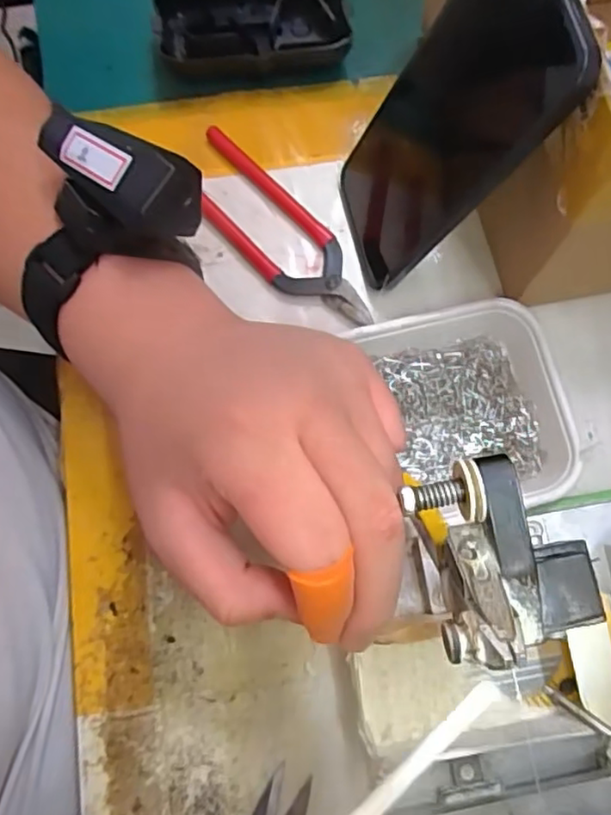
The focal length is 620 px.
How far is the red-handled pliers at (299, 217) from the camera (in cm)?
34.5
